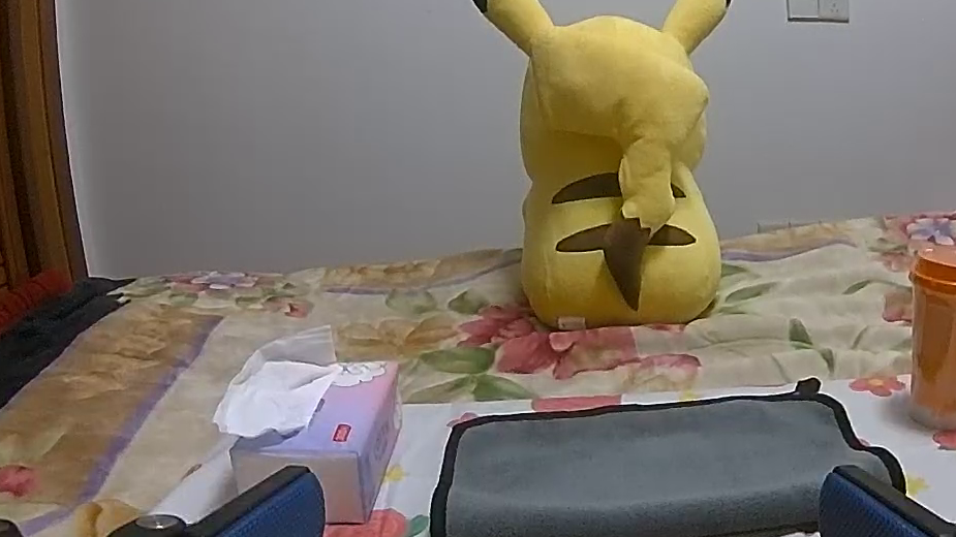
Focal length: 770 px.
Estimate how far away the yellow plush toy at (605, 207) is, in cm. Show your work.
Real size ≈ 35.4 cm
Endpoints: (602, 17), (607, 324)
Apparent size = √((607 − 602)² + (324 − 17)²) = 307 px
Depth = focal length × real size / apparent size = 770 × 35.4 / 307 = 88.8 cm
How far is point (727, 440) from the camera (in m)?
0.56
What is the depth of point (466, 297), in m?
1.00
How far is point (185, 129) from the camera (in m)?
1.75
